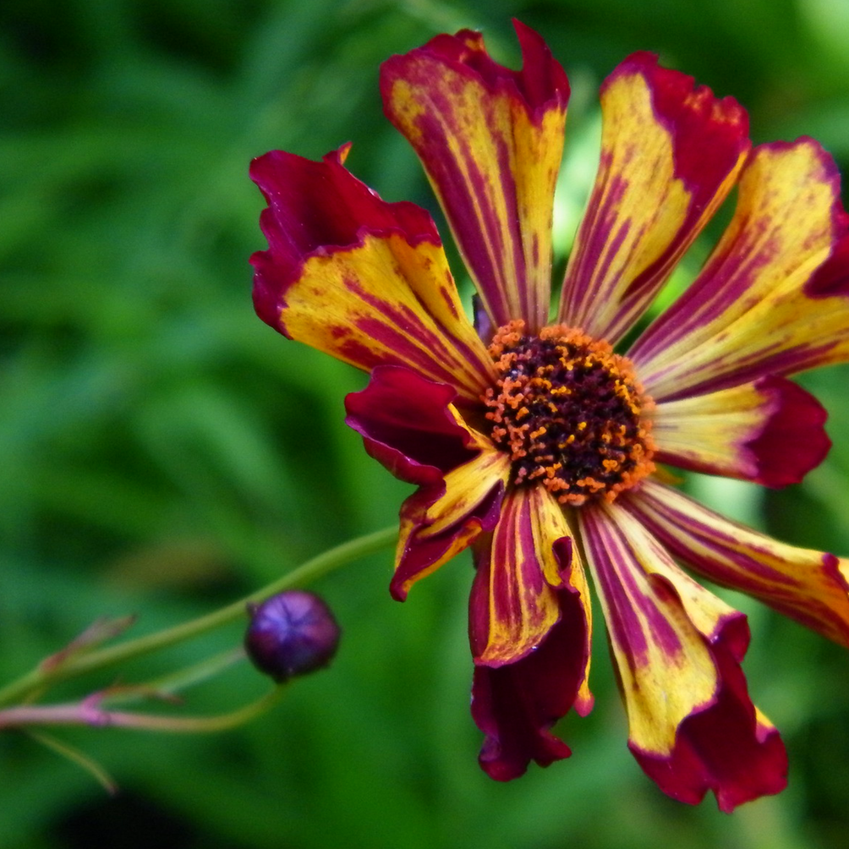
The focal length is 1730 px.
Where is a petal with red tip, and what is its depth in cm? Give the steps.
Position in the image: (681, 668)
Opposite edges: (602, 505), (742, 802)
Span in pixels = sqrt((742 - 602)^2 + (802 - 505)^2) = 328 px
Actual span ≈ 1.7 cm
Depth = focal length * actual span / span in pixels = 1730 * 1.7 / 328 = 9.0 cm
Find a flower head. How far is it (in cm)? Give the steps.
Position in the image: (594, 407)
Opposite edges: (447, 41), (771, 791)
Span in pixels = sqrt((771 - 447)^2 + (791 - 41)^2) = 817 px
Actual span ≈ 4.5 cm
Depth = focal length * actual span / span in pixels = 1730 * 4.5 / 817 = 9.5 cm
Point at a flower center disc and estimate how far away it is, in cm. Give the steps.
Position in the image: (569, 412)
Opposite edges: (503, 326), (628, 488)
Span in pixels = sqrt((628 - 503)^2 + (488 - 326)^2) = 205 px
Actual span ≈ 1.1 cm
Depth = focal length * actual span / span in pixels = 1730 * 1.1 / 205 = 9.3 cm
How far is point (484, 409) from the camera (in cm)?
9.6
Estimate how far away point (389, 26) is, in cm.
11.0
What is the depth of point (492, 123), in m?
0.092
